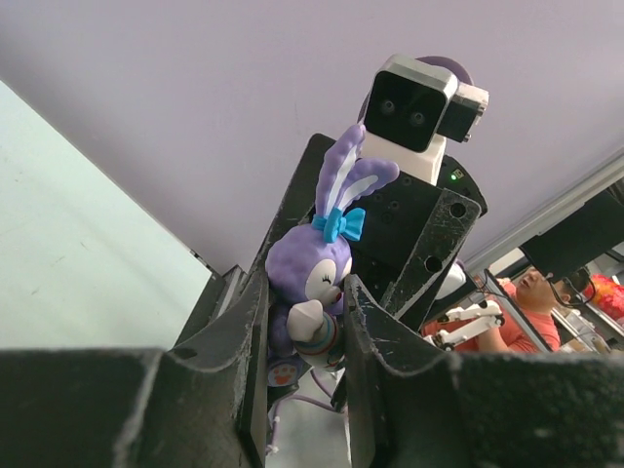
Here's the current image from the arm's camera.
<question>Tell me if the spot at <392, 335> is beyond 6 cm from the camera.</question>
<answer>yep</answer>
